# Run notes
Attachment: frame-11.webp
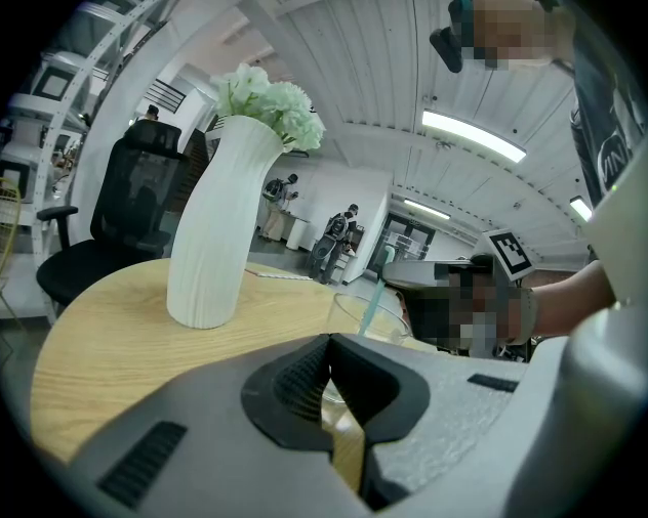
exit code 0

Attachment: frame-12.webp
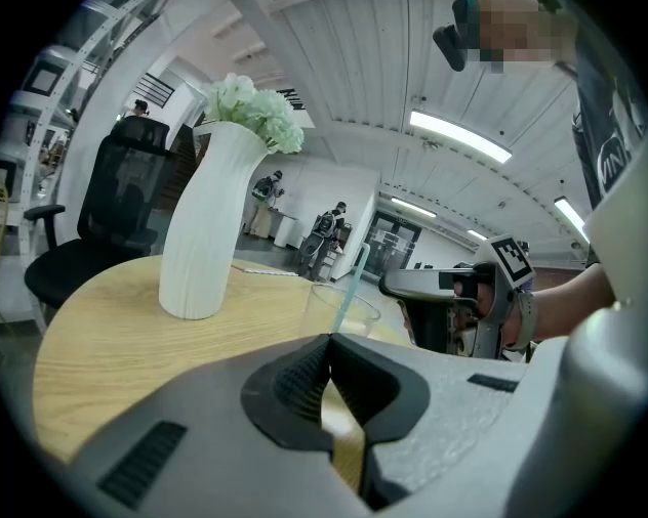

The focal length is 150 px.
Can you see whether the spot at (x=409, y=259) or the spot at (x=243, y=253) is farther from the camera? the spot at (x=409, y=259)
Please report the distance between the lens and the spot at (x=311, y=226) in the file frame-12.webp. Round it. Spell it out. three hundred sixty-three centimetres
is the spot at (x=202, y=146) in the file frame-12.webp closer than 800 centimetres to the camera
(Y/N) Y
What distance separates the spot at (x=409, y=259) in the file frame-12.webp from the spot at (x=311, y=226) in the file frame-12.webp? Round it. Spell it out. three hundred sixty-eight centimetres
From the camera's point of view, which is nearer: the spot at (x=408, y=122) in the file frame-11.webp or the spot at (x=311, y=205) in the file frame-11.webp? the spot at (x=408, y=122) in the file frame-11.webp
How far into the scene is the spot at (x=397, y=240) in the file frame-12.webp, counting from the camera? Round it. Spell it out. five hundred fifteen centimetres
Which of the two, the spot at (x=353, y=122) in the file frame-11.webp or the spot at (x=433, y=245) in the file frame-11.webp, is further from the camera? the spot at (x=433, y=245) in the file frame-11.webp
